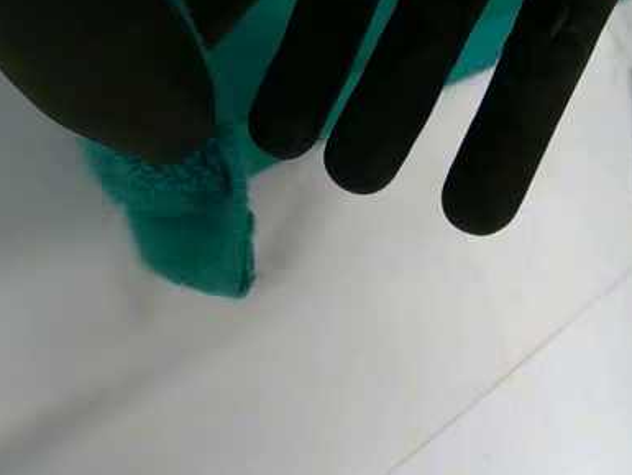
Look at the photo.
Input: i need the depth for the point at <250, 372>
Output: 210 millimeters
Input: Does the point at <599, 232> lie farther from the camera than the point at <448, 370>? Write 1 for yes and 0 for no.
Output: 1
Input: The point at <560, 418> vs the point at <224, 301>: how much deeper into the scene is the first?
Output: 98 millimeters
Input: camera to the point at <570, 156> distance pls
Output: 318 millimeters
